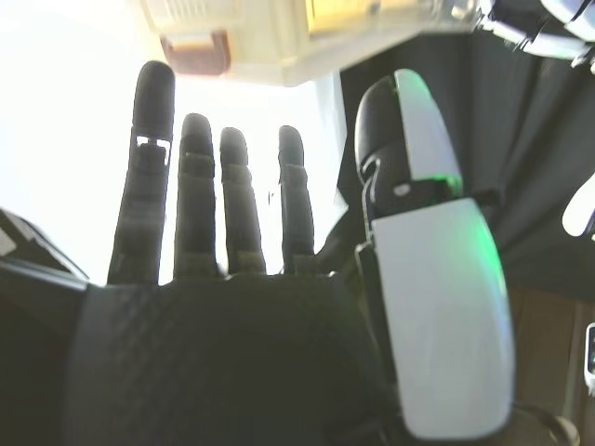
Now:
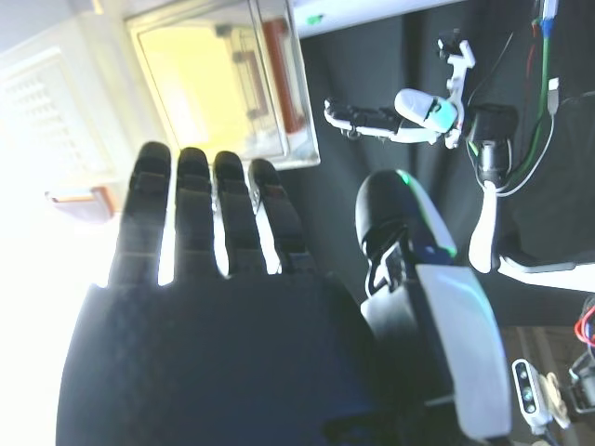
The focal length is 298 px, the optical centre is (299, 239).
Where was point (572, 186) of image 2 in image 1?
out of view
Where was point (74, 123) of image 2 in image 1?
out of view
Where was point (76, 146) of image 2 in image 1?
out of view
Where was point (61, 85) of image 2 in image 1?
out of view
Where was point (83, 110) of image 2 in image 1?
out of view
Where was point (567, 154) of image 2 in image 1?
out of view
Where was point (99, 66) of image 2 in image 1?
out of view
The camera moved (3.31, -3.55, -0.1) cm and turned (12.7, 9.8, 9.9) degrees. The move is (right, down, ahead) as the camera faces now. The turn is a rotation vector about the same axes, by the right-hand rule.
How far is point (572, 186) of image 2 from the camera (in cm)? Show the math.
Match in image 1: out of view, so can't triangulate
Estimated depth ≈ 70.4 cm
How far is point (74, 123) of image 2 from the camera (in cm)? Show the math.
Match in image 1: out of view, so can't triangulate
Estimated depth ≈ 18.3 cm
